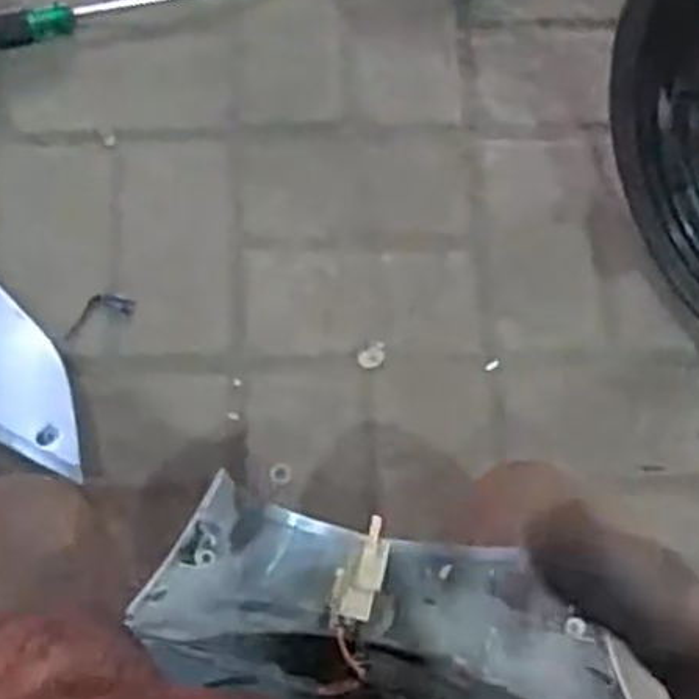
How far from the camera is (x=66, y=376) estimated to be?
80.4cm

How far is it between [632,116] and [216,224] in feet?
1.161

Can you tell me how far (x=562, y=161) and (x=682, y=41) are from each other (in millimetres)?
166

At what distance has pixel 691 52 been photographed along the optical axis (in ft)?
2.492

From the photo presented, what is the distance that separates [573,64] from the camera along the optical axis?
93.4 cm

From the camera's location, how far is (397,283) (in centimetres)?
87.6

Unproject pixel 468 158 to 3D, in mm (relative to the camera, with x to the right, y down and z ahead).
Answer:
(105, -171, 906)

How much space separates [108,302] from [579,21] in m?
0.508

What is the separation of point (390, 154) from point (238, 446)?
0.979ft

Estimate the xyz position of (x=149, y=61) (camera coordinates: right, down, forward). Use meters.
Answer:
(-0.182, -0.260, 0.906)

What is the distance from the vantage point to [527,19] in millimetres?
948

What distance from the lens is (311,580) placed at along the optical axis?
0.415 m

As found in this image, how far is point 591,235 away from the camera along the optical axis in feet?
2.898

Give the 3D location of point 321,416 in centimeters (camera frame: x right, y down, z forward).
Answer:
(-2.5, 5.7, 83.7)

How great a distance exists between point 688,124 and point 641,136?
0.117 feet

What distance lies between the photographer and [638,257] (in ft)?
2.819

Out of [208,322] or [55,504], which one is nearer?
[55,504]

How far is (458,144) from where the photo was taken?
35.83 inches

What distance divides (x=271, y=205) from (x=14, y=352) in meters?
0.253

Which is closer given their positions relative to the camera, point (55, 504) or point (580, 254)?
point (55, 504)
